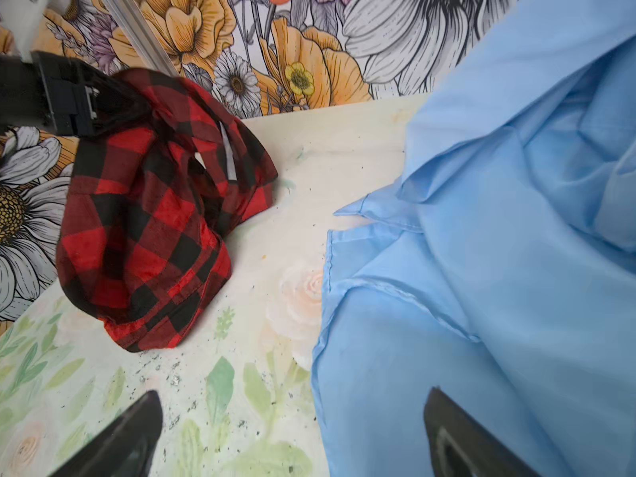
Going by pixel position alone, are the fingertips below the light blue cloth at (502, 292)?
yes

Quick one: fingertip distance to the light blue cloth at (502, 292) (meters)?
0.13

